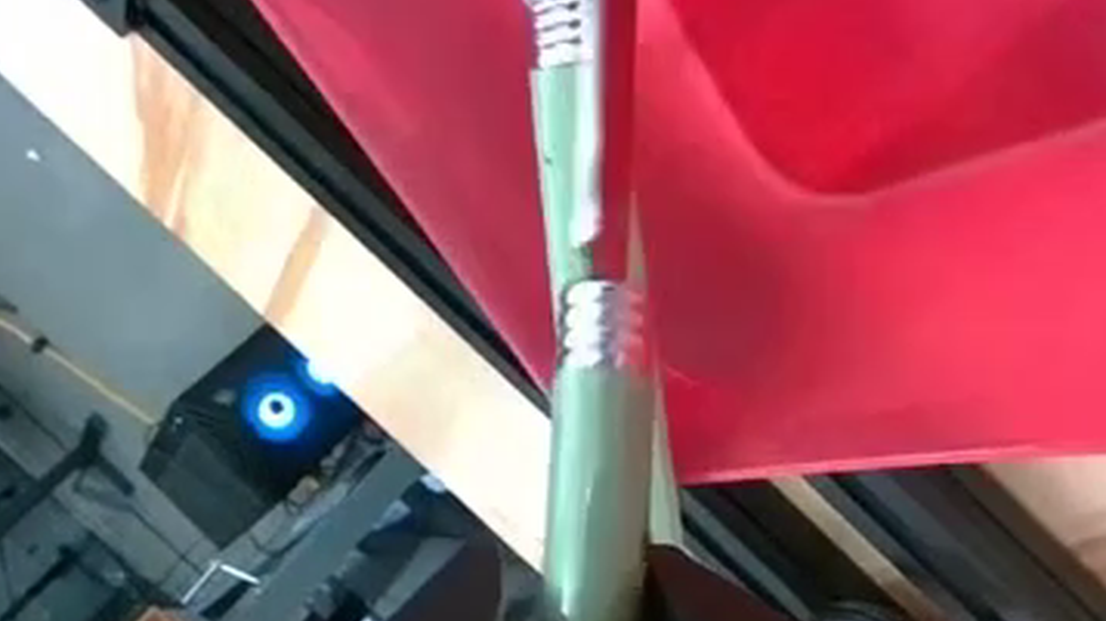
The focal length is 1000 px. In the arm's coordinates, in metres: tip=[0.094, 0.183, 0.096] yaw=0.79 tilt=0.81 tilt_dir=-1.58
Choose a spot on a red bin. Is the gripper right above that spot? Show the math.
Red bin: pixel (1027, 125)
Spot straight below the gripper: (938, 117)
Error right in the image ≈ 0.013 m
Error up in the image ≈ 0.004 m
Image right, in the arm's axes = (cos(yaw), sin(yaw)) = (cos(0.79), sin(0.79)) = (0.704, 0.710)
Image up, in the arm's axes = (-sin(yaw), cos(yaw)) = (-0.710, 0.704)
Move = error right × image right + error up × image up = 0.013 × (0.704, 0.710) + 0.004 × (-0.710, 0.704) = (0.006, 0.012) m
Target = tip + move = (0.094, 0.183) + (0.006, 0.012) = (0.100, 0.195) m
Length of the move = √(0.006² + 0.012²) = 0.013 m
Lined up (within 0.02 m)? 0.013 < 0.02, so yes
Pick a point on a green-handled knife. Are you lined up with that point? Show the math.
Green-handled knife: pixel (585, 434)
Spot straight below the gripper: (938, 117)
Error right in the image ≈ -0.002 m
Error up in the image ≈ 0.025 m (measured parallel to the ground, though from here the point appears below the landing spot)
Image right, in the arm's axes = (cos(yaw), sin(yaw)) = (cos(0.79), sin(0.79)) = (0.704, 0.710)
Image up, in the arm's axes = (-sin(yaw), cos(yaw)) = (-0.710, 0.704)
Move = error right × image right + error up × image up = -0.002 × (0.704, 0.710) + 0.025 × (-0.710, 0.704) = (-0.019, 0.016) m
Target = tip + move = (0.094, 0.183) + (-0.019, 0.016) = (0.075, 0.199) m
Length of the move = √((-0.019)² + 0.016²) = 0.025 m
Lined up (within 0.02 m)? 0.025 ≥ 0.02, so no
